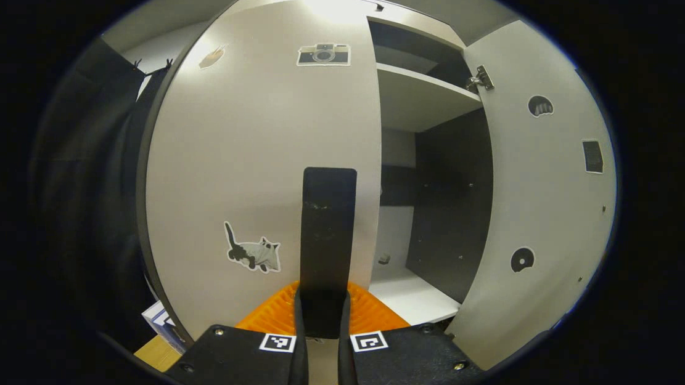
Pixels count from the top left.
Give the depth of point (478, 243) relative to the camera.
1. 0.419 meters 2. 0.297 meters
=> 2. 0.297 meters
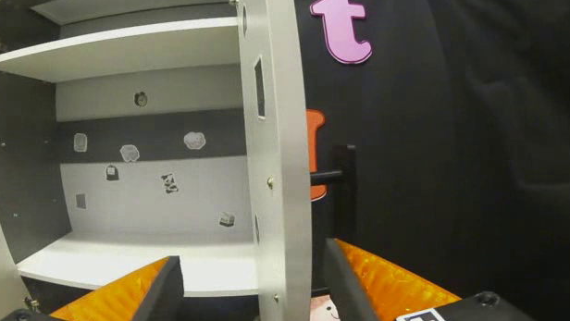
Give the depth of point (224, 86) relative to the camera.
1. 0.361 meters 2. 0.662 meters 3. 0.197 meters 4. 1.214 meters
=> 3. 0.197 meters
